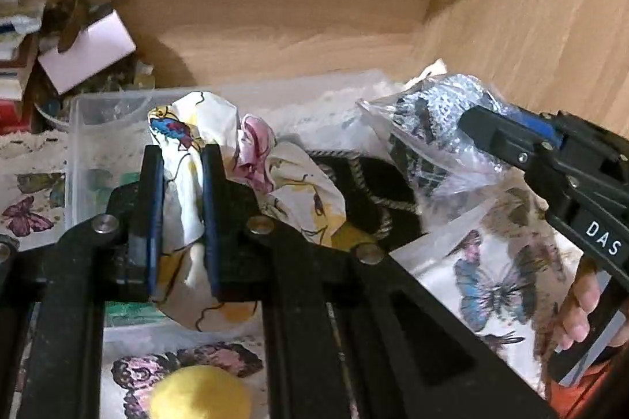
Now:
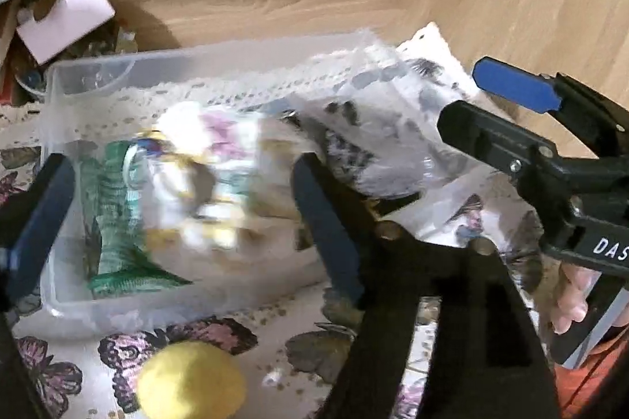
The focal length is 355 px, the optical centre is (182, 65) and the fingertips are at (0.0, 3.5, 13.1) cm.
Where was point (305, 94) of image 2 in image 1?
[315, 131]
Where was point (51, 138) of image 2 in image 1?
[71, 166]
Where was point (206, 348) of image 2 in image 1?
[215, 370]
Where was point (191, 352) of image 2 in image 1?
[201, 374]
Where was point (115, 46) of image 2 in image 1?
[133, 78]
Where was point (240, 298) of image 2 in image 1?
[248, 325]
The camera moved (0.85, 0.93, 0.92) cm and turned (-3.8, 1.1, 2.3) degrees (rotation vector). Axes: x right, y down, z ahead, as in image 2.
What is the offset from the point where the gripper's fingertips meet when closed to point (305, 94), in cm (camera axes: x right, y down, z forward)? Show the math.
Same point in image 1: (315, 131)
Lens distortion: small
Corrected for the turn = (315, 131) rotated by (3.8, -1.1, -2.3) degrees = (308, 101)
Parallax in y = 101 - 94 = 7 px, too small to triangulate
Depth ~ 32.0 cm
Right of the camera ~ 11.6 cm
Down from the camera ~ 2.7 cm
Offset = (right, down, depth) - fingertips = (11.6, 2.7, 32.0) - (0.0, 3.5, 13.1) = (11.6, -0.8, 18.9) cm
Between the fingers? no
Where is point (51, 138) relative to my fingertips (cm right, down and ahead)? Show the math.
Same point in image 1: (71, 166)
Lens distortion: too large to triangulate
Depth ~ 17.5 cm
Right of the camera ~ -6.9 cm
Down from the camera ~ 3.9 cm
Offset = (right, down, depth) - fingertips = (-6.9, 3.9, 17.5) - (0.0, 3.5, 13.1) = (-6.9, 0.4, 4.4) cm
Between the fingers? no
